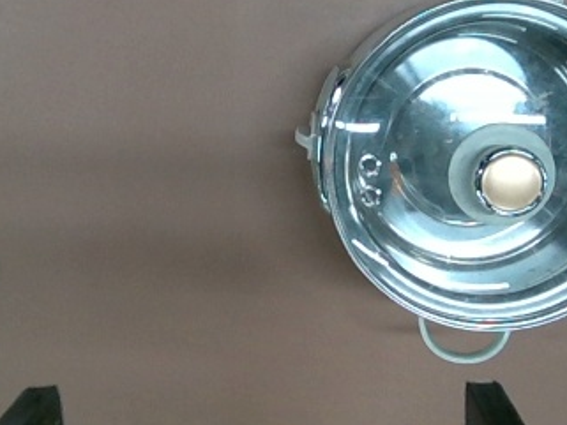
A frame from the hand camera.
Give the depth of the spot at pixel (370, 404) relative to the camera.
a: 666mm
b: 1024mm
a
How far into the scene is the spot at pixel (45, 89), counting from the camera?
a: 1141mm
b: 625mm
b
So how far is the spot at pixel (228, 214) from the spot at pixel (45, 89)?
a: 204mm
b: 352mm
a
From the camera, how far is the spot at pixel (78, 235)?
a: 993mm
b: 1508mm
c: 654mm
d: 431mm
c
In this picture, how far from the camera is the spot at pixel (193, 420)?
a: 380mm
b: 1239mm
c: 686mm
c
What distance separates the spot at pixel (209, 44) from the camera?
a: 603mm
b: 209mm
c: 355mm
a
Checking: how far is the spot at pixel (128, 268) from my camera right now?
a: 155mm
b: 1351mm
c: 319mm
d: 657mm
d
